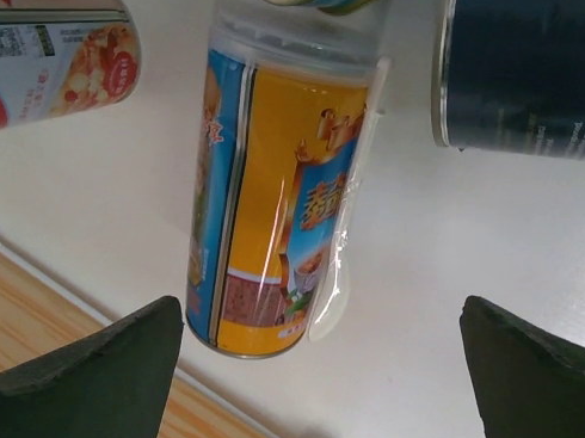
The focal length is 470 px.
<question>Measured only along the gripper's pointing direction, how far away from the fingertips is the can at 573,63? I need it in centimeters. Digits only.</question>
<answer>2.5</answer>
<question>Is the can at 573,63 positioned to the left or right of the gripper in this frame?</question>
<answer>right</answer>
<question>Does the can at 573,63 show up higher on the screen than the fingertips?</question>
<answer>yes</answer>
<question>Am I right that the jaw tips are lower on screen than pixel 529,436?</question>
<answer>no</answer>
